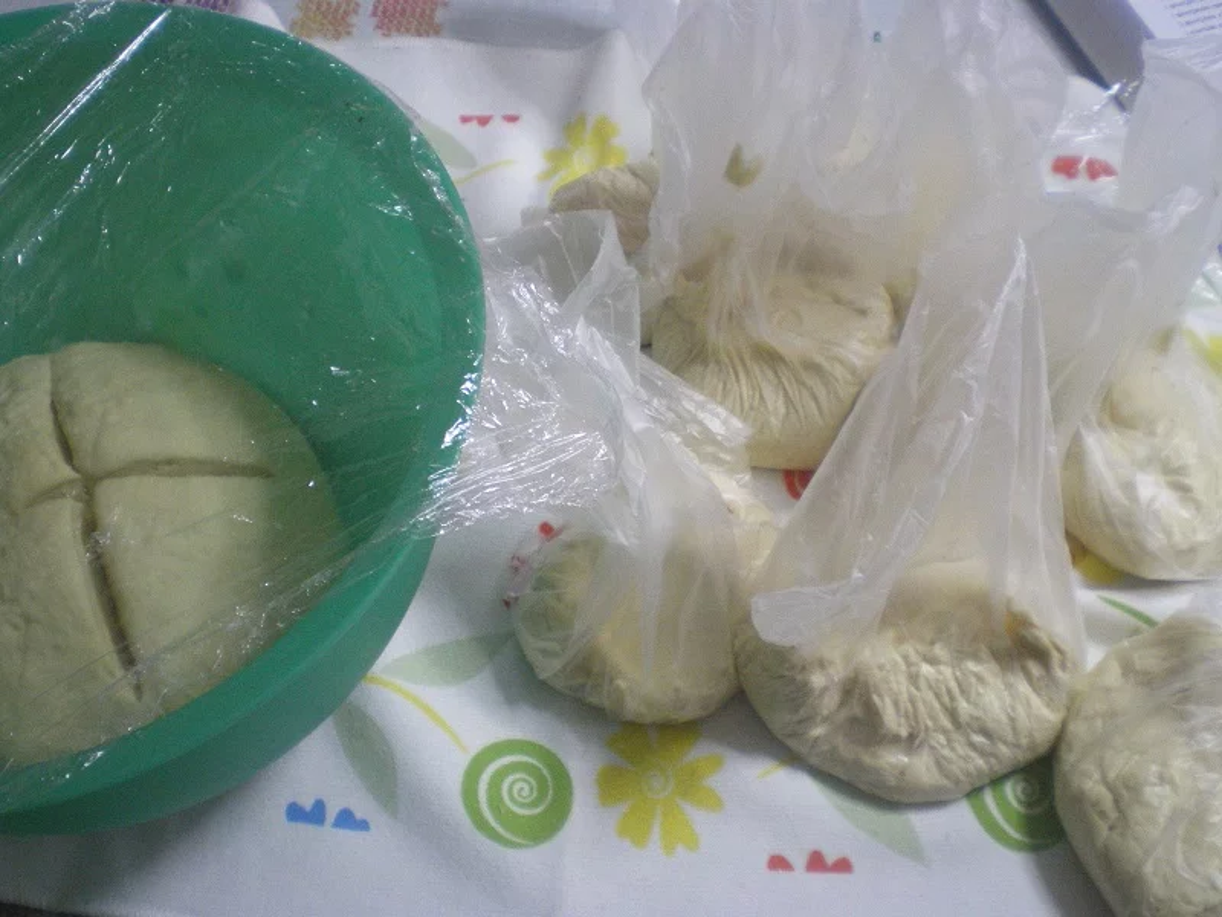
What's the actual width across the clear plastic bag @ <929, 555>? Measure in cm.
10.4 cm

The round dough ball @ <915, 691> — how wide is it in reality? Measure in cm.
11.6 cm

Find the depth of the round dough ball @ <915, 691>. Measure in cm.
53.6 cm

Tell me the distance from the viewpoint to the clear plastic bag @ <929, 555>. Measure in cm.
54.8 cm

